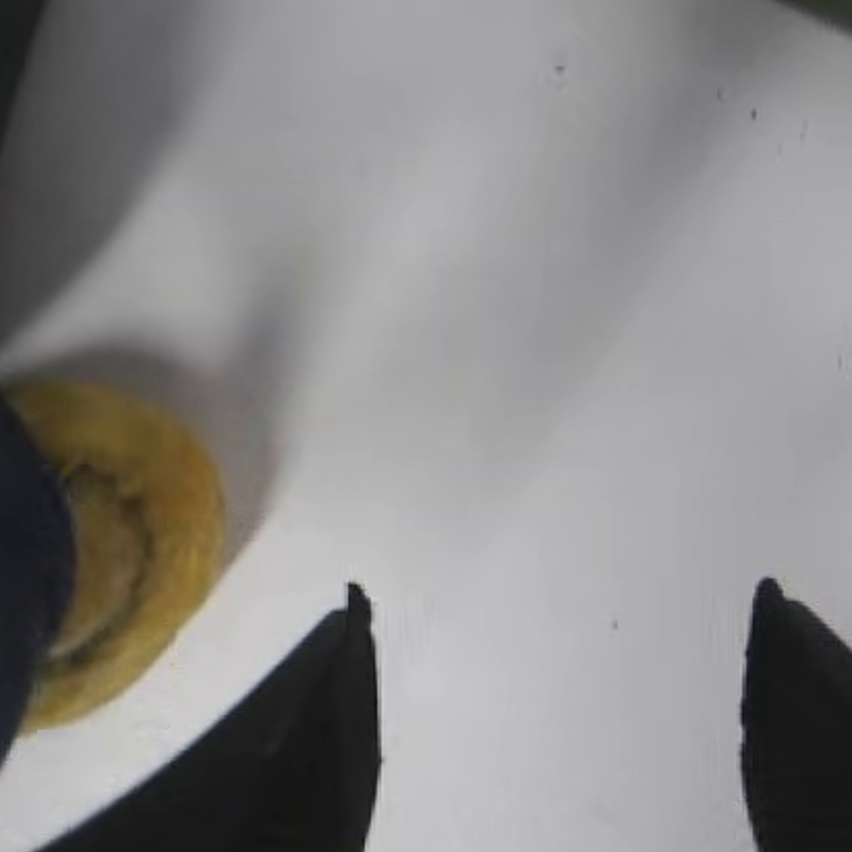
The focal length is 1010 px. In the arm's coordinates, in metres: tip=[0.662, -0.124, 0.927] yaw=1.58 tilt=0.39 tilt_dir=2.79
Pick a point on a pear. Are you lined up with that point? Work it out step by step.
Pear: pixel (112, 550)
Where the gripper would land: (473, 527)
Error right in the picture ~ -0.074 m
Error up in the picture ~ 0.003 m
Picture right, in the arm's axes = (cos(yaw), sin(yaw)) = (cos(1.58), sin(1.58)) = (-0.009, 1.000)
Picture up, in the arm's axes = (-sin(yaw), cos(yaw)) = (-1.000, -0.009)
Move = error right * picture right + error up * picture up = -0.074 * (-0.009, 1.000) + 0.003 * (-1.000, -0.009) = (-0.002, -0.074) m
Target = tip + move = (0.662, -0.124) + (-0.002, -0.074) = (0.660, -0.198) m
Length of the move = sqrt((-0.002)**2 + (-0.074)**2) = 0.074 m
Lined up (within 0.02 m)? 0.074 >= 0.02, so no
